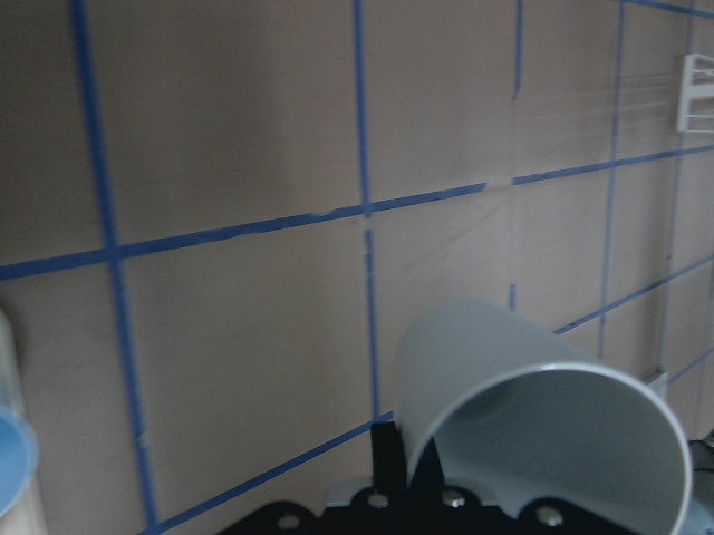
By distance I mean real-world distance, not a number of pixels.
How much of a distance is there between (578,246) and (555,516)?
748 mm

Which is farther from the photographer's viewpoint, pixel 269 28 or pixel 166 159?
pixel 269 28

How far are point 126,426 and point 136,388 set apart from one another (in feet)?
0.102

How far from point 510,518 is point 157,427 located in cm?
38.1

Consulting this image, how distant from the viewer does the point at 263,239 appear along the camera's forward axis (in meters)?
0.462

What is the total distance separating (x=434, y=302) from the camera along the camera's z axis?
60.9 cm

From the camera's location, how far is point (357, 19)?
0.487 metres

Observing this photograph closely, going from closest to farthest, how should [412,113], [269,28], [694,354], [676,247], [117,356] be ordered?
[117,356] → [269,28] → [412,113] → [676,247] → [694,354]

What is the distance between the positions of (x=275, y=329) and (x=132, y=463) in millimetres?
159

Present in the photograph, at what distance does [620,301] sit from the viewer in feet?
2.951

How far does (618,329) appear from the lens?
909 mm

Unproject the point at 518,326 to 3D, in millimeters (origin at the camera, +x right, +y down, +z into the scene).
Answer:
(55, 19, 179)

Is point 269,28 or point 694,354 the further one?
point 694,354

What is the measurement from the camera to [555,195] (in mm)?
728

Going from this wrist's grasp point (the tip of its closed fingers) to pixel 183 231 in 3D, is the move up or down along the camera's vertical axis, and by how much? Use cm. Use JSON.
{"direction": "up", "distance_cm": 8.8}

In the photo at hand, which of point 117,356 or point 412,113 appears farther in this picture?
point 412,113

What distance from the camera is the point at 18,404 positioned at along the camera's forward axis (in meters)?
0.357

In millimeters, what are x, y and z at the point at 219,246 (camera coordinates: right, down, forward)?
(-119, -19, 437)

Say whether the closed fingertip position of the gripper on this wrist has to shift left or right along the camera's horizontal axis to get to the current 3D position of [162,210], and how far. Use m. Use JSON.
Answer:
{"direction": "left", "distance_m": 0.167}

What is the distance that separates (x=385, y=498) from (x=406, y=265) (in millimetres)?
467

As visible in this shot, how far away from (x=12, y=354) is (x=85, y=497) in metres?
0.129

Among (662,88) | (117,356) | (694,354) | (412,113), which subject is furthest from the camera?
(694,354)

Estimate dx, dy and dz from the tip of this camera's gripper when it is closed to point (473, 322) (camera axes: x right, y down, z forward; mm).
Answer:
(28, -38, 25)

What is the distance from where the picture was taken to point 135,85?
0.380 meters

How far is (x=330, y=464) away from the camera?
549 mm

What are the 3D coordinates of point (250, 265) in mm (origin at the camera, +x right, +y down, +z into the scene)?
(-97, -3, 457)

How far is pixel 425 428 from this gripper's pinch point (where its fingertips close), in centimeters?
2.9
